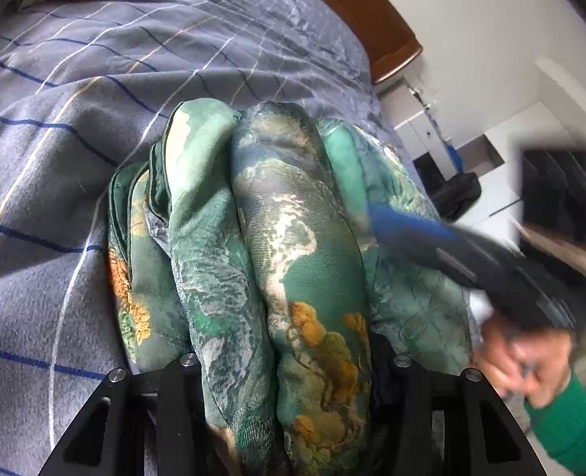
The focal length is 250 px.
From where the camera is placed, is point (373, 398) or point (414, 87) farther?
point (414, 87)

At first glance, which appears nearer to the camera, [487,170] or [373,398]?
[373,398]

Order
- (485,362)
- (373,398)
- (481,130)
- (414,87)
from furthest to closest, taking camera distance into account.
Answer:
1. (481,130)
2. (414,87)
3. (485,362)
4. (373,398)

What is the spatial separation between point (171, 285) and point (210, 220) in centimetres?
3.2

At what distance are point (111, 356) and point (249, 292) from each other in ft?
0.184

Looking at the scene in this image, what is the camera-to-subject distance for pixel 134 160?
0.098m

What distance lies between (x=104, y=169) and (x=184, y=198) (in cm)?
5.1

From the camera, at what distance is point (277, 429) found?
60 mm

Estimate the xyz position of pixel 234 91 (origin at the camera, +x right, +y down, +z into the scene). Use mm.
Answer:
(-52, -134, 195)

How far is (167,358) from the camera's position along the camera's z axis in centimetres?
7.3

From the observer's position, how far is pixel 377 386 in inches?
2.56

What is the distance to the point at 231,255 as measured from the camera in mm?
73

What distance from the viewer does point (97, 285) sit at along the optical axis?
0.225 feet

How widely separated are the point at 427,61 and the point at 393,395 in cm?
227.8

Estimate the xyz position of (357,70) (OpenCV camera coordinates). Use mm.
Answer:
(345, -900, 1094)

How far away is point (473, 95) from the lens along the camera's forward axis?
64.36 inches

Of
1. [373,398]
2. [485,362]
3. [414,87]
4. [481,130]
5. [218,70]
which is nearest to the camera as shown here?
[373,398]

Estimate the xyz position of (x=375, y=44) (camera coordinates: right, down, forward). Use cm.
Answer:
(55.8, -131.4, 125.1)

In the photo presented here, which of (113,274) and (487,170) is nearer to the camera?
(113,274)

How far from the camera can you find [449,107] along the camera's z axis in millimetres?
1809

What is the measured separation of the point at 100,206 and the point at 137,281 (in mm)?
37

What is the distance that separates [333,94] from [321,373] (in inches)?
23.49

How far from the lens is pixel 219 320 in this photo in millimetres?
64
